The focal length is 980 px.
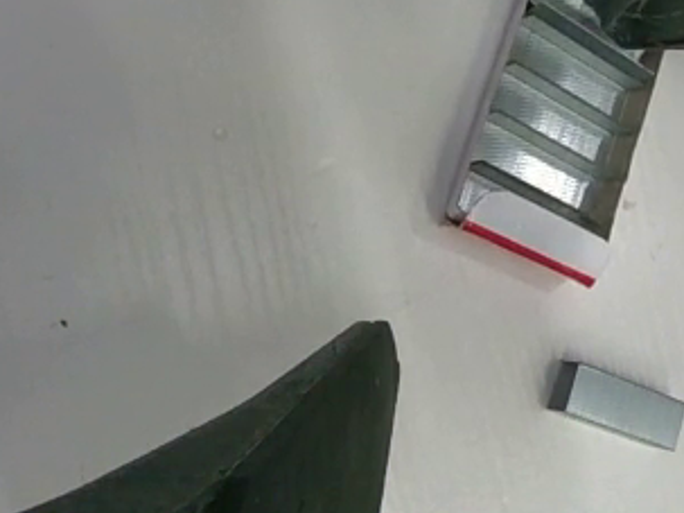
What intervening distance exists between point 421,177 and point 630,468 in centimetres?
9.2

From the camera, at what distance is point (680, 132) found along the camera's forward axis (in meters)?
0.25

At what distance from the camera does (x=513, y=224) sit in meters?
0.22

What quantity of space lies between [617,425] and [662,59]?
9.6cm

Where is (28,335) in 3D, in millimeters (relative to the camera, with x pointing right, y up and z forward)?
(-52, -13, 188)

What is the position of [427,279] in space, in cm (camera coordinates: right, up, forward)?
(1.9, -0.5, 21.8)

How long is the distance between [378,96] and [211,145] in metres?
0.04

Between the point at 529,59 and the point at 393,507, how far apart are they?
10.5 centimetres

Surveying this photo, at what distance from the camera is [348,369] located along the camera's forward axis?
0.12 meters

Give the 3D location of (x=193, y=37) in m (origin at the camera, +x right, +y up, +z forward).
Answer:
(-0.027, 0.042, 0.200)

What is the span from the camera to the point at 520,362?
22.6cm

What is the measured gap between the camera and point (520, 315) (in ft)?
0.74

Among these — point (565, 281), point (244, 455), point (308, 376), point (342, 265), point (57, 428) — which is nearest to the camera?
point (244, 455)

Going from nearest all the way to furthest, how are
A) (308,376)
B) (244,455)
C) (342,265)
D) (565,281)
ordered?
1. (244,455)
2. (308,376)
3. (342,265)
4. (565,281)

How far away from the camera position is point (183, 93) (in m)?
0.20

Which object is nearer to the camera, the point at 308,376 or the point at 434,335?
the point at 308,376

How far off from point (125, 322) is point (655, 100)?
0.14m

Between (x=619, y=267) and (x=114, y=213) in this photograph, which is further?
(x=619, y=267)

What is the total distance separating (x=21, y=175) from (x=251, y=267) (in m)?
0.04

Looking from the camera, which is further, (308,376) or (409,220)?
(409,220)

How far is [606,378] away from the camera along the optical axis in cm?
22.6

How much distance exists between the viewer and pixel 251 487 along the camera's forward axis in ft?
0.30

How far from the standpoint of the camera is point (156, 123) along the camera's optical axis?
0.20 metres
